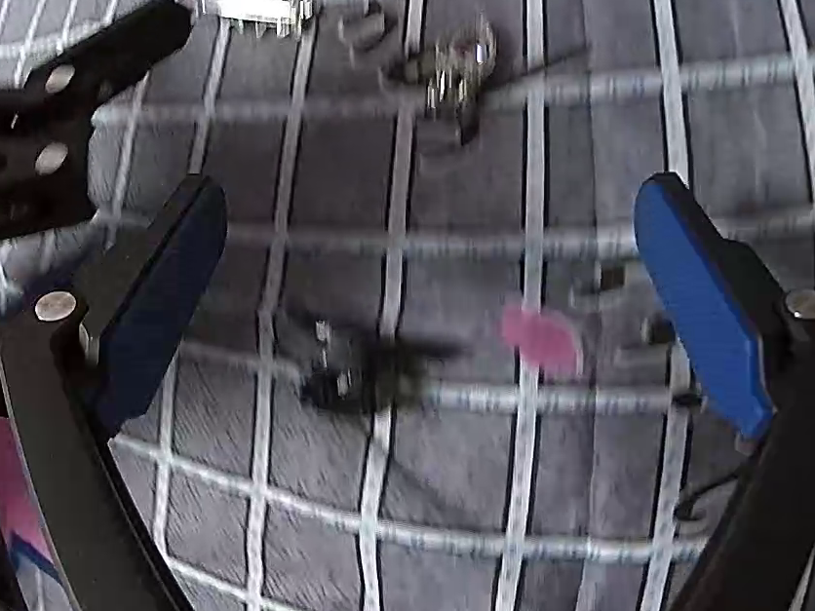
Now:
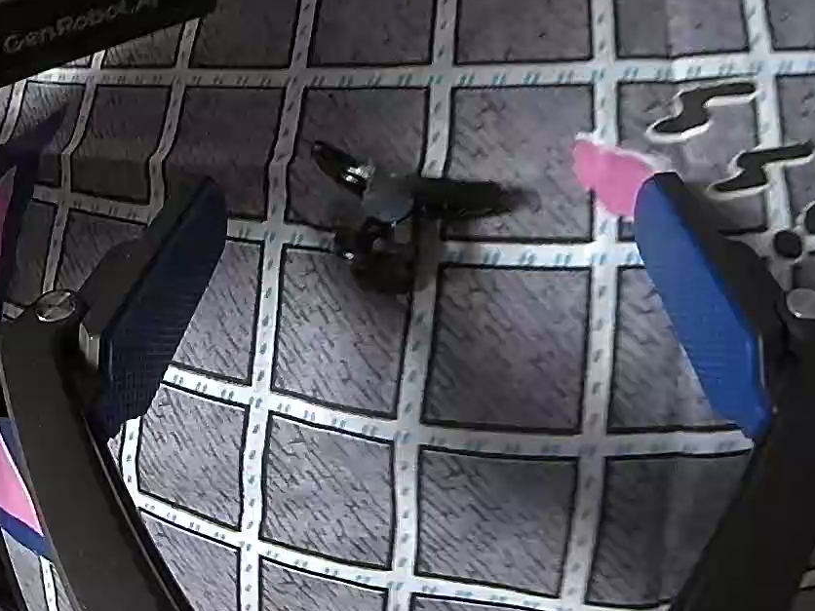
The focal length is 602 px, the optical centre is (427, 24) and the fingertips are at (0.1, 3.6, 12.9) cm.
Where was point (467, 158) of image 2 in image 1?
[414, 317]
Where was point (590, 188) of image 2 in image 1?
[515, 347]
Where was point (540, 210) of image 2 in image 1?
[474, 361]
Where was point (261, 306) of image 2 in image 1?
[257, 422]
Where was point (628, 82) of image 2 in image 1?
[553, 256]
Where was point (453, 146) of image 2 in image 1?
[404, 307]
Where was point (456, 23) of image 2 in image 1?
[408, 196]
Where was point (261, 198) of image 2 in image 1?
[254, 337]
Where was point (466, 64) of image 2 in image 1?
[416, 234]
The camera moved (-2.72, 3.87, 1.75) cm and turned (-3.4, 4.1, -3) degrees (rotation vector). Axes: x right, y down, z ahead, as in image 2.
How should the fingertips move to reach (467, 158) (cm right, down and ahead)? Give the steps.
In image 1: (414, 317)
Lens distortion: too large to triangulate
Depth ≈ 13.5 cm
Right of the camera = (x − centre x) × depth ÷ focal length = (467 − 427) × 13.5 ÷ 602 = 0.9 cm
Down from the camera = (y − centre y) × depth ÷ focal length = (158 − 24) × 13.5 ÷ 602 = 3.0 cm
From the fingertips = (right, down, depth) − fingertips = (0.9, 3.0, 13.5) − (0.1, 3.6, 12.9) = (0.8, -0.6, 0.6) cm
Between the fingers? maybe
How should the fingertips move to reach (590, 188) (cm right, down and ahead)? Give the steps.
In image 1: (515, 347)
Lens distortion: large, but it has little effect on this depth
Corrected for the turn = (515, 347) rotated by (3.4, -4.1, 3) degrees = (454, 303)
Shift in x = 454 − 590 = -136 px
Pixels from centre = 454 − 427 = 27 px
Depth = (focal length × move right − pixels from centre × move ahead) ÷ shift = (602 × (-2.72) − 27 × 1.75) ÷ (-136) = (-1637.44 − 47.25) ÷ (-136) = -1684.69 ÷ (-136) = 12.4 cm
Right of the camera ≈ 3.5 cm
Down from the camera ≈ 3.6 cm
From the fingertips = (right, down, depth) − fingertips = (3.5, 3.6, 12.4) − (0.1, 3.6, 12.9) = (3.4, 0.0, -0.5) cm
Between the fingers? maybe
